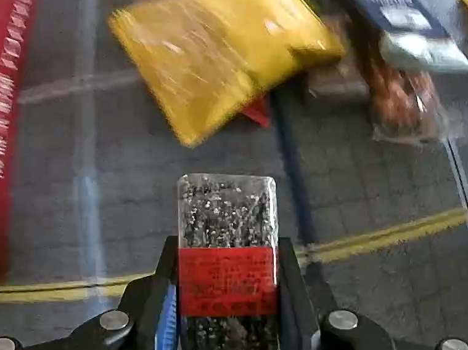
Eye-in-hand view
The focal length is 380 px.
(1) Depth of the red label at (x=222, y=282) from the viewer? I need it in centimetres. Roughly is fine.
Solution: It's 9 centimetres away.
(2) Please tell me the depth of the yellow snack bag at (x=216, y=43) as seen from the camera. I need it in centimetres. Roughly is fine.
Solution: That's 16 centimetres.
